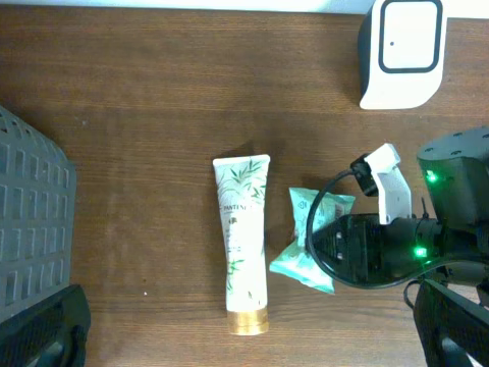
If pixel rows were numbered from the bottom of the photo upward, which of the teal packet located at (295,264) or the tube would sit on a lower-numbered row?
=> The teal packet
In a top-to-bottom list of what's in the photo, would the tube be placed after the teal packet located at (295,264)?
=> No
